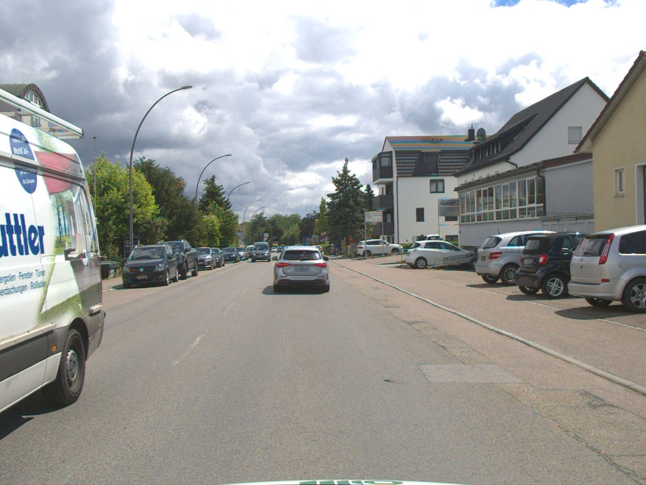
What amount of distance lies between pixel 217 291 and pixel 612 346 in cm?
1428

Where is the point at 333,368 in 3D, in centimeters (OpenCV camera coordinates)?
(13, 148, 808)

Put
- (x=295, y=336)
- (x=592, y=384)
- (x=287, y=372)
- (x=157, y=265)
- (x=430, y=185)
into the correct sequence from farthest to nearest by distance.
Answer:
(x=430, y=185) > (x=157, y=265) > (x=295, y=336) > (x=287, y=372) > (x=592, y=384)

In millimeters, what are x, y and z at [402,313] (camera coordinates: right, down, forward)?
(1749, 1477, 14383)

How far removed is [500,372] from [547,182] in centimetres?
2255

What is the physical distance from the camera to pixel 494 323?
12.6m

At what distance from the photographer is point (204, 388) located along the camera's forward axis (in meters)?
6.98

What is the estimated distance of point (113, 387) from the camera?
6952 millimetres

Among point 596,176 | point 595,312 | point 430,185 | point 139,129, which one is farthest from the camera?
point 430,185

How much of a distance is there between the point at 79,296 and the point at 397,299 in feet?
40.8

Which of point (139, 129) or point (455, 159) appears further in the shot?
point (455, 159)

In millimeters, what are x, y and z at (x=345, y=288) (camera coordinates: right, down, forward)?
(757, 1486, 22285)

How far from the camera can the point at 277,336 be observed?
10814mm

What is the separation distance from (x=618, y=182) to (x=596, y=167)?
1.41 metres

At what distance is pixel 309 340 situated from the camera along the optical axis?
1032 cm

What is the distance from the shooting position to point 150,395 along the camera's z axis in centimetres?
647

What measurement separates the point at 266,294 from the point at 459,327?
934 centimetres

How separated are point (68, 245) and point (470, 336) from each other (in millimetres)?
6733

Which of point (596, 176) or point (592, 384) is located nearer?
point (592, 384)

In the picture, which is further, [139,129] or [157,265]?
[139,129]

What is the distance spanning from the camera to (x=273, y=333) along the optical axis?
36.5ft

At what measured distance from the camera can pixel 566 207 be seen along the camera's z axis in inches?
1124

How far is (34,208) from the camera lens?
5504 millimetres
